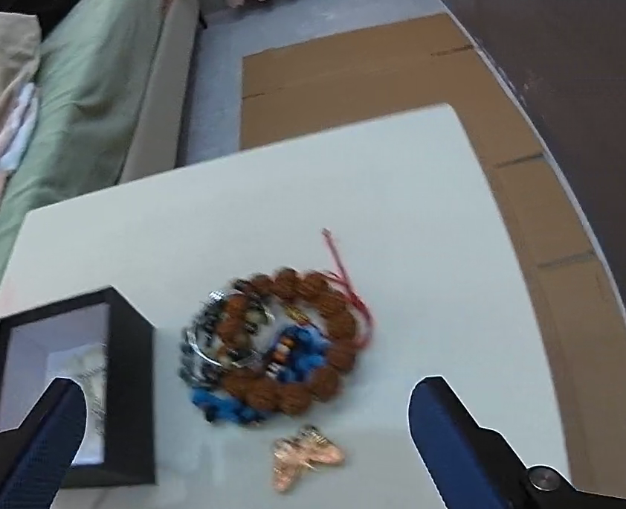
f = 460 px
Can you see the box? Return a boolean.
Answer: true
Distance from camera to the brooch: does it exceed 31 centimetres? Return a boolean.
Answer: false
